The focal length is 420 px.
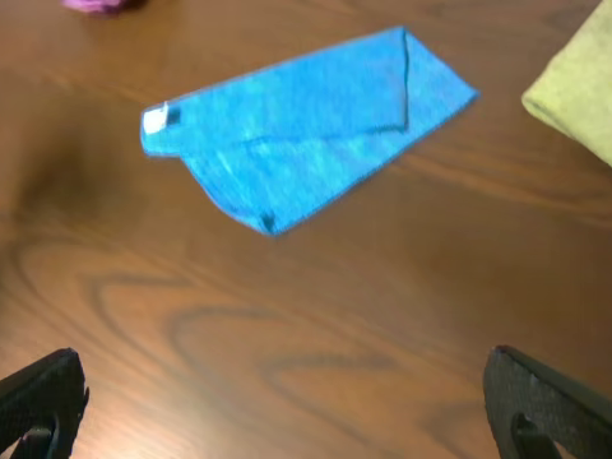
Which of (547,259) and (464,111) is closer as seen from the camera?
(547,259)

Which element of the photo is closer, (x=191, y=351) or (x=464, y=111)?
(x=191, y=351)

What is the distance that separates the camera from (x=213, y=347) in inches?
14.27

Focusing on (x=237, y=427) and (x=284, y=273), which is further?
(x=284, y=273)

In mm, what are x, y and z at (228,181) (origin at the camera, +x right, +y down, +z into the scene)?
(-82, -50, 432)

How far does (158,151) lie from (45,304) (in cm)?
19.8

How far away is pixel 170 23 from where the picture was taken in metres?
0.56

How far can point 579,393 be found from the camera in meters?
0.07

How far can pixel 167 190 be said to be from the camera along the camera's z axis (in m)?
0.44

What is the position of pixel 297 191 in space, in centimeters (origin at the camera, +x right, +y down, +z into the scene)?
(-0.9, -3.8, 42.0)

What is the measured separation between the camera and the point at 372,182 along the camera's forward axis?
42.0cm

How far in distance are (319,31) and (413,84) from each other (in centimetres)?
14.7

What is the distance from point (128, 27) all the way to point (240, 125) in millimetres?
269

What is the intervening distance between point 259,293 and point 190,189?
14.2 cm

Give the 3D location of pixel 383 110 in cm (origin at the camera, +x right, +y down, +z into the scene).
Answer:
(8.2, -12.8, 44.9)

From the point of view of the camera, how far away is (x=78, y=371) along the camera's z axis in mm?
93

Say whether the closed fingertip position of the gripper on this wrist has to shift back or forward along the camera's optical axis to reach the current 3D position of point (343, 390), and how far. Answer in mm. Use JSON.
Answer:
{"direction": "forward", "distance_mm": 244}

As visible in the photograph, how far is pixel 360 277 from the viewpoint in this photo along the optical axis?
379mm

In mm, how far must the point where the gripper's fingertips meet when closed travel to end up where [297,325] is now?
275

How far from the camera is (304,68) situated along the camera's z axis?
0.48 metres

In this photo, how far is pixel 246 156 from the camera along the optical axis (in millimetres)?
443

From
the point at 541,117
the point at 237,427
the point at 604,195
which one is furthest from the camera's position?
the point at 541,117

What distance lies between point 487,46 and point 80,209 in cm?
49.4

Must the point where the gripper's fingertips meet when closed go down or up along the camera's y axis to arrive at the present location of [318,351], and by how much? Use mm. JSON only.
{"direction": "down", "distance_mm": 69}

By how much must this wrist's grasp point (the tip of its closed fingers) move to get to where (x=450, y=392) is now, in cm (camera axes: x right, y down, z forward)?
(12.0, 9.3, 23.8)

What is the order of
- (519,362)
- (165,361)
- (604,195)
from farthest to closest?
(604,195) > (165,361) > (519,362)

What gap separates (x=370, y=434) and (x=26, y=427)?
295mm
